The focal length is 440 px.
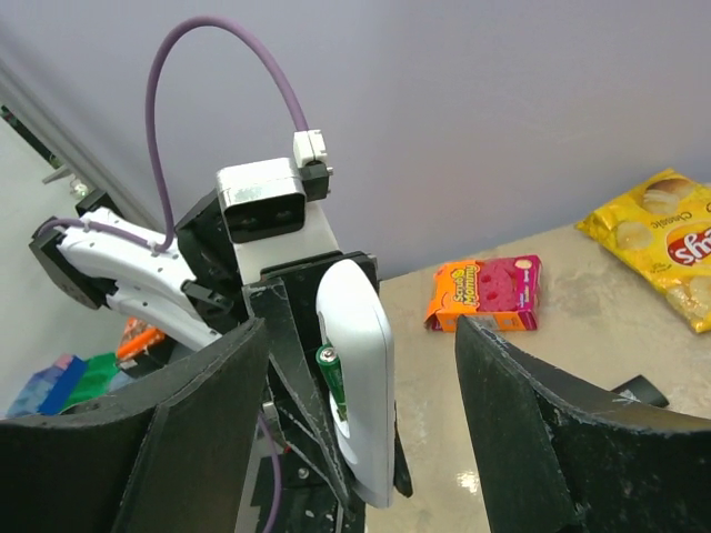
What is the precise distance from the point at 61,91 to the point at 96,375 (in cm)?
214.8

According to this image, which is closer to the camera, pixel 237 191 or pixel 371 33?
pixel 237 191

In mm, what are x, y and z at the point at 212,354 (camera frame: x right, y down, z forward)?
(-37, 20, 105)

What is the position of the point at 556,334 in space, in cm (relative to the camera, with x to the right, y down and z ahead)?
(24.3, 7.8, 55.3)

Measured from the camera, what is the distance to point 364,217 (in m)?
0.742

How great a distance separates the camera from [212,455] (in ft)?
0.313

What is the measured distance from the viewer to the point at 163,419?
0.236 feet

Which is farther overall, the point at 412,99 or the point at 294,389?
the point at 412,99

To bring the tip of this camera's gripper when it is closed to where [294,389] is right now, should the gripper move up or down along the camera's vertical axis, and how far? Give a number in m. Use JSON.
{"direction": "down", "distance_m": 0.040}

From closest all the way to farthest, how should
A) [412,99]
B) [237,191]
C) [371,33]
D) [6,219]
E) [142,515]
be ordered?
[142,515], [237,191], [371,33], [412,99], [6,219]

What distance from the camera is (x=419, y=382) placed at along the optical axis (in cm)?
59.8

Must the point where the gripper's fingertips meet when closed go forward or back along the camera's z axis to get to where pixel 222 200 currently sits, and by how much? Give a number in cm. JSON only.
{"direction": "forward", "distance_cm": 5.7}

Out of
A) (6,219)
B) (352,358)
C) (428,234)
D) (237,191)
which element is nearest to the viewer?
(352,358)

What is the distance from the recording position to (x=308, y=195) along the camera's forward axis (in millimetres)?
236

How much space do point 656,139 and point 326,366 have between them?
0.661m

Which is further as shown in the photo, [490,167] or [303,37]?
[490,167]

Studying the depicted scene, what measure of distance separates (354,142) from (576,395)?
0.614 m

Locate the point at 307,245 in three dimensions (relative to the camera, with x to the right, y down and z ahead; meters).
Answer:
(-0.033, -0.016, 0.250)

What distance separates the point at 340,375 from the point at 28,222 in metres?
2.864

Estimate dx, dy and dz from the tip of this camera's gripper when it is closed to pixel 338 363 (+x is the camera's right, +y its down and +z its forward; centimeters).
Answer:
(-0.8, 1.4, 0.6)

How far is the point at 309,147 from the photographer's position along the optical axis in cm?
23.3

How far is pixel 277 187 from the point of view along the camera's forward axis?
21.1 cm

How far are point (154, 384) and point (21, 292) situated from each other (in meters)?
2.811

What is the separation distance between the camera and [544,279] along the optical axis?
2.042 feet

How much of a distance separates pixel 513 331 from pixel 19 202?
2735mm

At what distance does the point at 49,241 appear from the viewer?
443 millimetres

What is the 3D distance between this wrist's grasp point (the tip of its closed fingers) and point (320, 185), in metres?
0.106
